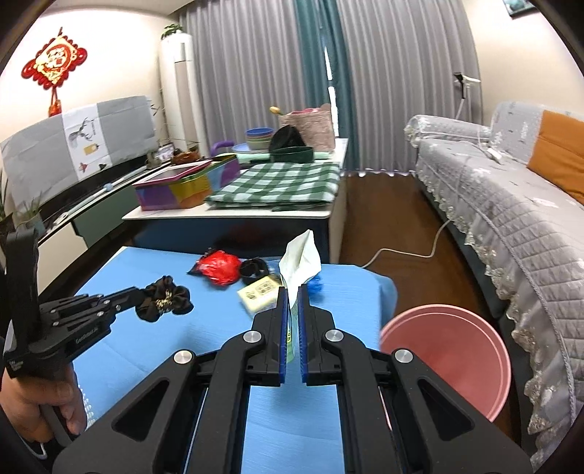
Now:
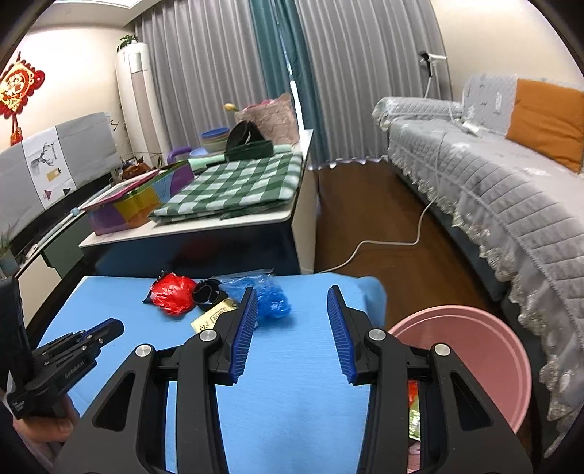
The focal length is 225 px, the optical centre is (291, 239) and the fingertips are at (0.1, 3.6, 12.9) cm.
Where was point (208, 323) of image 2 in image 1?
[254, 292]
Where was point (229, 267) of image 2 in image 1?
[272, 251]
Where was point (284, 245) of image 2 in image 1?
[321, 238]
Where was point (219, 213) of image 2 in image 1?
[270, 205]
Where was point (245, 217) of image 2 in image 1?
[292, 212]
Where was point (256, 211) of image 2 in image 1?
[302, 208]
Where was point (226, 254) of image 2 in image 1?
[270, 240]
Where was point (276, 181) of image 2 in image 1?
[320, 186]
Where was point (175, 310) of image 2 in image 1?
[222, 280]
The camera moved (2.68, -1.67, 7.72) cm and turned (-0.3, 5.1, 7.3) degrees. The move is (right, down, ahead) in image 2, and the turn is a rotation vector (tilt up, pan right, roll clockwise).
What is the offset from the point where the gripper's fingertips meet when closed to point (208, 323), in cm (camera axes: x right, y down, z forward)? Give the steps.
In image 1: (254, 292)
Lens distortion: too large to triangulate
Depth by eye ≈ 25.2 cm
Right of the camera ≈ -10.4 cm
Down from the camera ≈ 10.4 cm
Offset = (right, down, depth) − fingertips = (-10.4, 10.4, 25.2) − (0.1, 3.6, 12.9) = (-10.5, 6.8, 12.3) cm
Between the fingers? no
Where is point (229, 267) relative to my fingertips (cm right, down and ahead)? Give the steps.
In image 1: (272, 251)
Lens distortion: too large to triangulate
Depth by eye ≈ 34.9 cm
Right of the camera ≈ -10.0 cm
Down from the camera ≈ 4.5 cm
Offset = (right, down, depth) − fingertips = (-10.0, 4.5, 34.9) − (0.1, 3.6, 12.9) = (-10.1, 0.9, 22.0) cm
Between the fingers? no
